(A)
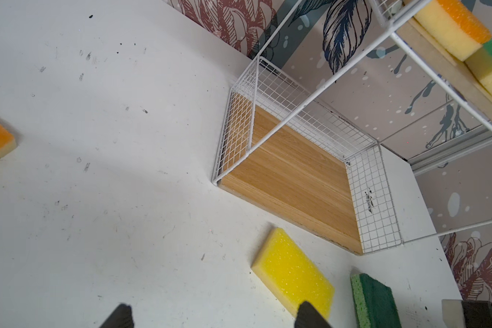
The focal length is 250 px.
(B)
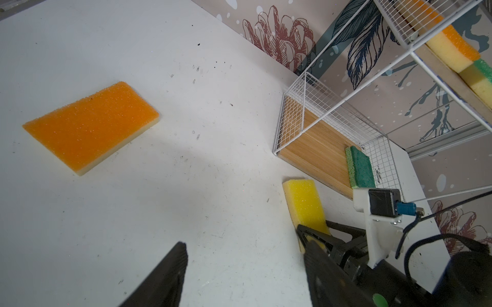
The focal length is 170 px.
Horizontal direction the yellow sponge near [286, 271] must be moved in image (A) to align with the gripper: left.
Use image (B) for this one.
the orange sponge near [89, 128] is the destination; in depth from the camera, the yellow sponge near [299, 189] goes closer
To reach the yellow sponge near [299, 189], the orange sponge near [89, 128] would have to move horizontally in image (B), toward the right.
